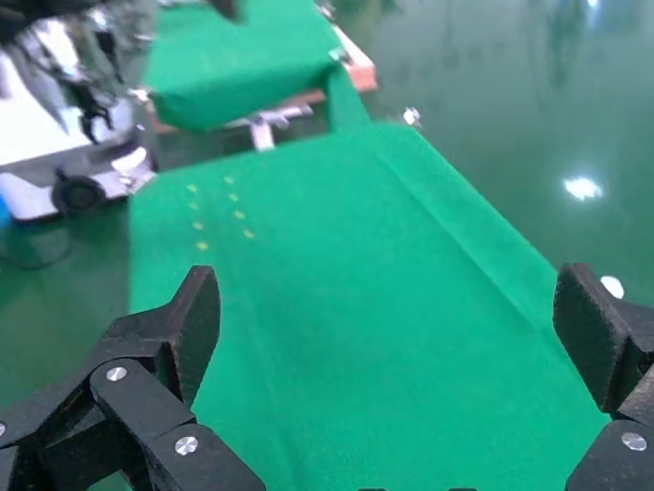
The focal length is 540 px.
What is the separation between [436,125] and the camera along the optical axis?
1995mm

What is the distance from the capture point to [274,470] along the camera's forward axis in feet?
1.769

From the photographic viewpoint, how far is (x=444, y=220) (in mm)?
795

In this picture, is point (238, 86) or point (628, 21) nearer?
point (238, 86)

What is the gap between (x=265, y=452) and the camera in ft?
1.817

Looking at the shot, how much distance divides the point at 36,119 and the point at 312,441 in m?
1.482

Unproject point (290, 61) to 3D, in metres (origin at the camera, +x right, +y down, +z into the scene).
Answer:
(-0.085, -0.430, 1.262)

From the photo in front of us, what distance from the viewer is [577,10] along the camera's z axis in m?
2.597

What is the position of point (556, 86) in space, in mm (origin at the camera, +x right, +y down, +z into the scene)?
(907, -628, 2066)

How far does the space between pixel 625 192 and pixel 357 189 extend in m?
1.061

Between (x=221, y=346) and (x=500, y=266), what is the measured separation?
0.374 meters

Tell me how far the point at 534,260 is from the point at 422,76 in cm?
179.5

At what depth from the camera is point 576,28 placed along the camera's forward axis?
2438 mm

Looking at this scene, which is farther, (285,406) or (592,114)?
(592,114)

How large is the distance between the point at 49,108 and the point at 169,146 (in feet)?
1.598

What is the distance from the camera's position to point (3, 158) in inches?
64.86

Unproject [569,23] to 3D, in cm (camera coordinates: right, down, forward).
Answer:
(116.3, -106.1, 249.6)

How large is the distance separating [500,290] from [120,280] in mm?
1136

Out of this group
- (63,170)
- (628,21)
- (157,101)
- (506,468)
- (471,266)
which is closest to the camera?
(506,468)

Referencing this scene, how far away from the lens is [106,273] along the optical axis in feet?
5.010

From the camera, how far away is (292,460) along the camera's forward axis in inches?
21.42

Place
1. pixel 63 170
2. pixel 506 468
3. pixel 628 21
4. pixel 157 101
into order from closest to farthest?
pixel 506 468 < pixel 157 101 < pixel 63 170 < pixel 628 21
